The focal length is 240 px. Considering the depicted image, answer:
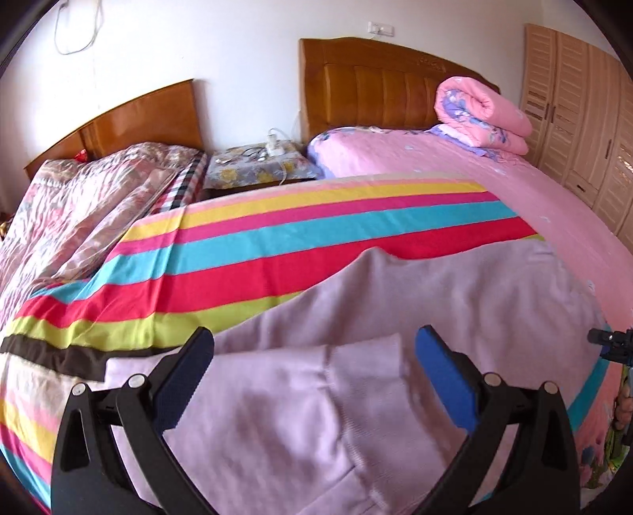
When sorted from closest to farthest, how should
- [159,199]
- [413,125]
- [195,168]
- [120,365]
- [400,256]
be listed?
1. [120,365]
2. [400,256]
3. [159,199]
4. [195,168]
5. [413,125]

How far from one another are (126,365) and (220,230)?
0.778 feet

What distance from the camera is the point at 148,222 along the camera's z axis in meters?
0.377

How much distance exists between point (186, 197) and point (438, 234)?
0.916 meters

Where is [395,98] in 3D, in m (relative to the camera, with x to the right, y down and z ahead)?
(0.489, -0.990, 1.202)

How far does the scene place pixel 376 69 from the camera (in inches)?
42.45

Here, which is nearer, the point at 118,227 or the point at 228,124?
the point at 118,227

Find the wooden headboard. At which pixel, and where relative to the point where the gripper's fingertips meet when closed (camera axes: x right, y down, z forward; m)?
[376, 87], offset (0.360, -1.050, 1.012)

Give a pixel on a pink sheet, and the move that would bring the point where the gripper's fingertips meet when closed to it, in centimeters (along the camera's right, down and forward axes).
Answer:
[514,197], offset (77.4, -27.6, 56.0)

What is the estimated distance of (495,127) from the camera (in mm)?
963

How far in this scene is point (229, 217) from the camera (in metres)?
0.374

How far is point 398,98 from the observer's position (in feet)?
3.942

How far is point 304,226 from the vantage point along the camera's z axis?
1.159 feet

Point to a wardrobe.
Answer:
(573, 118)

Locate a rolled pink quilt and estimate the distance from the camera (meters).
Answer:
(482, 115), 0.929 meters

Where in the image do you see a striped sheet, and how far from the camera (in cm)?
(276,246), 32.2 cm

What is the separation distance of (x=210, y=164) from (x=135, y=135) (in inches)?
22.80

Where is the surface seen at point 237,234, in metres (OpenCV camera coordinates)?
(-0.114, -0.037, 0.342)

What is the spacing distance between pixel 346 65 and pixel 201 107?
865 mm

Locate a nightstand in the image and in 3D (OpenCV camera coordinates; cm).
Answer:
(257, 166), at (-27.0, -43.7, 106.8)

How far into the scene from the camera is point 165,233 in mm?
350

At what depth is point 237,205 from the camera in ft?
1.311

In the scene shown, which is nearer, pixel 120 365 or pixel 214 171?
pixel 120 365
